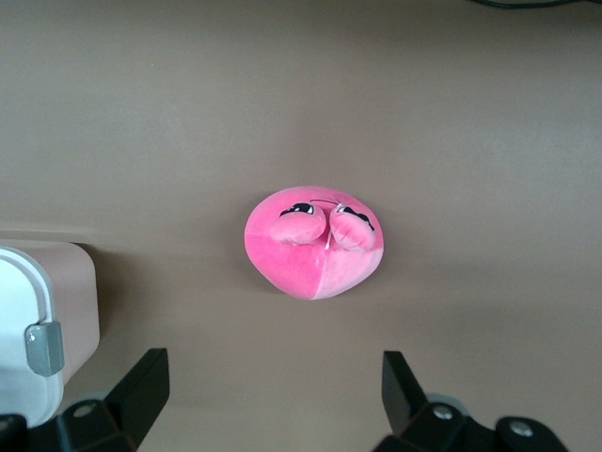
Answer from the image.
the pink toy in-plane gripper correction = 2.2 centimeters to the right / 2.3 centimeters up
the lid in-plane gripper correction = 30.9 centimeters to the left / 13.0 centimeters down
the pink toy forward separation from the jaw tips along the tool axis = 21.3 centimeters
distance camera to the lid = 42.9 centimeters
